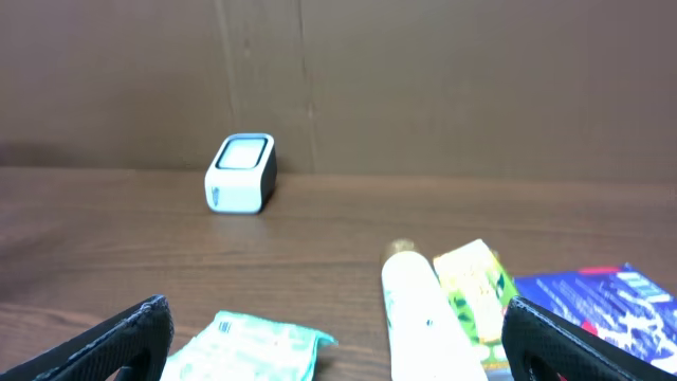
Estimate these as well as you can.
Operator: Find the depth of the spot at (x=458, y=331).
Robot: 254 mm
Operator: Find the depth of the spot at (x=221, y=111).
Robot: 647 mm
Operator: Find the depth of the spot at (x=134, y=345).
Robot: 78 mm
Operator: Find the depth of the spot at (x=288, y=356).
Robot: 263 mm
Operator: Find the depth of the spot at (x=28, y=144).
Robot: 787 mm
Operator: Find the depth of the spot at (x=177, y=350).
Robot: 308 mm
